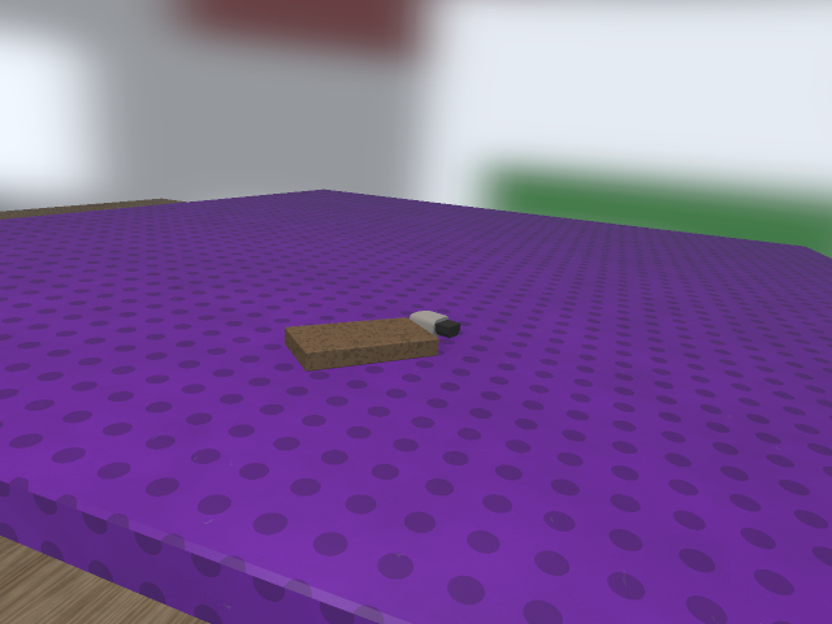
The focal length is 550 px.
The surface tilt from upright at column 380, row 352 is 0 deg.
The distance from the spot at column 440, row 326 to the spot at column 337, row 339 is 0.080 m.
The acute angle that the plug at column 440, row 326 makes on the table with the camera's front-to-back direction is 54 deg.
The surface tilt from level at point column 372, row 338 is 1 deg.
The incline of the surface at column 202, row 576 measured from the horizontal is 90 deg.
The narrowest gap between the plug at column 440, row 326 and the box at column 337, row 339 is 0.005 m.
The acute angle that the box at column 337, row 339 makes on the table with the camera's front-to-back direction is 61 deg.
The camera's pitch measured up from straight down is 73 deg.
